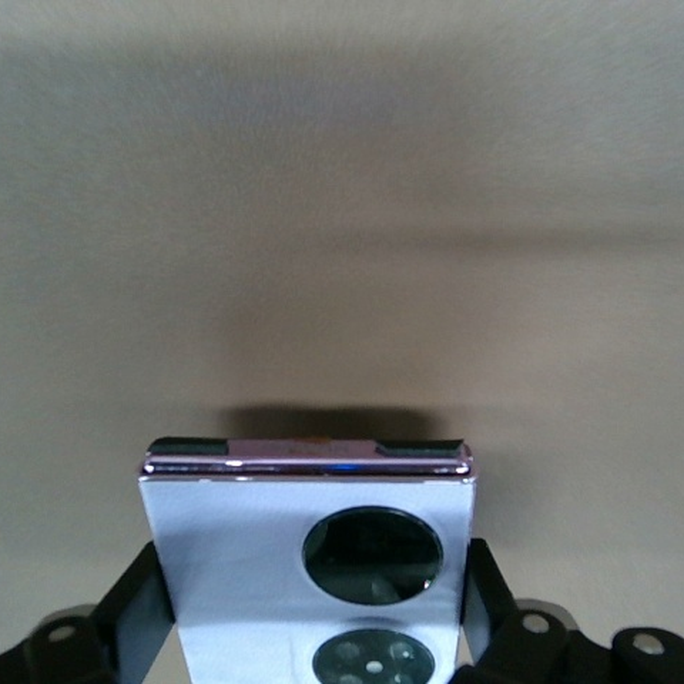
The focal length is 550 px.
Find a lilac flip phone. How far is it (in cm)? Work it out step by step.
Location: (309, 563)
Edge pixels: (162, 560), (464, 563)
Apparent span = sqrt((464 - 162)^2 + (563 - 560)^2) = 302 px
Actual span ≈ 7.2 cm
Depth = focal length * actual span / apparent span = 550 * 7.2 / 302 = 13.1 cm
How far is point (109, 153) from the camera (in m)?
0.115
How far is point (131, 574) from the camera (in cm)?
13.2
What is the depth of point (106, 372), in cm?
14.2
